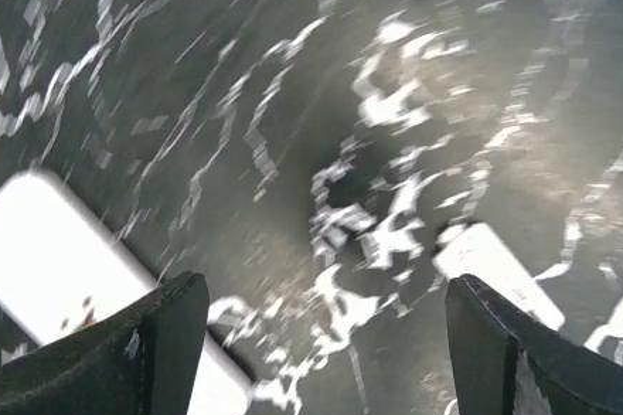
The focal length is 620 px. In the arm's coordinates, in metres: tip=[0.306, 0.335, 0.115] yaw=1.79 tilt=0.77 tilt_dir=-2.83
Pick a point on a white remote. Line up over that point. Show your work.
White remote: at (60, 272)
Spot straight below the gripper: (353, 230)
Error right in the image ≈ -0.114 m
Error up in the image ≈ -0.015 m
Image right, in the arm's axes = (cos(yaw), sin(yaw)) = (cos(1.79), sin(1.79)) = (-0.217, 0.976)
Image up, in the arm's axes = (-sin(yaw), cos(yaw)) = (-0.976, -0.217)
Move = error right · image right + error up · image up = -0.114 · (-0.217, 0.976) + (-0.015) · (-0.976, -0.217) = (0.039, -0.108) m
Target = tip + move = (0.306, 0.335) + (0.039, -0.108) = (0.345, 0.227) m
Length of the move = √(0.039² + (-0.108)²) = 0.115 m
Lined up already (within 0.02 m)? 0.115 ≥ 0.02, so no
